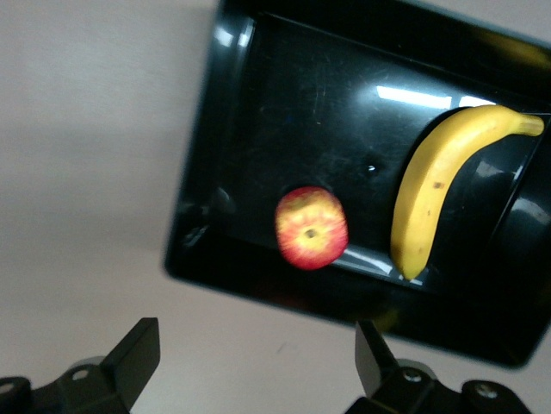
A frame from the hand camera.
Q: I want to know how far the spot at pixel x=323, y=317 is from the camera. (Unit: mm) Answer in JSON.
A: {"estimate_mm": 282}
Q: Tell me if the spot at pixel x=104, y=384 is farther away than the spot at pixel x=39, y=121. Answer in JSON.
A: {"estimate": false}
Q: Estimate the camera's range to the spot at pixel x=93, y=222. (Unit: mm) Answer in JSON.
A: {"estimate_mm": 366}
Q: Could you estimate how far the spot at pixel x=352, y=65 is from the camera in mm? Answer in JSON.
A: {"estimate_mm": 311}
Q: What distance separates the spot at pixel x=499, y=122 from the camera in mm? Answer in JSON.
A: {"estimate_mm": 291}
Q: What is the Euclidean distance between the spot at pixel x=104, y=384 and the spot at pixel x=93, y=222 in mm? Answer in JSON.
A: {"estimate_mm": 310}
